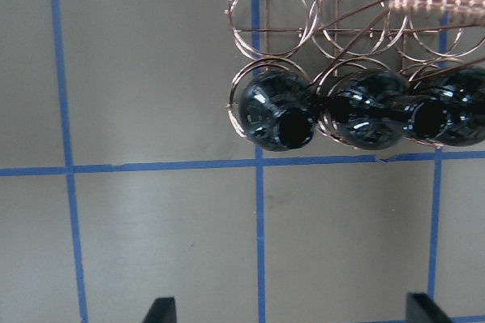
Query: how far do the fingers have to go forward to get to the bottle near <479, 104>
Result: 142 mm.
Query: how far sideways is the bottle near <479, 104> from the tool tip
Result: Right 160 mm.
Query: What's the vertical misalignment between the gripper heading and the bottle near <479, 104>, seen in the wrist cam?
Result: Up 93 mm.
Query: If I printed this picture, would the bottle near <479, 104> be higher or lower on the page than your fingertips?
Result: Higher.
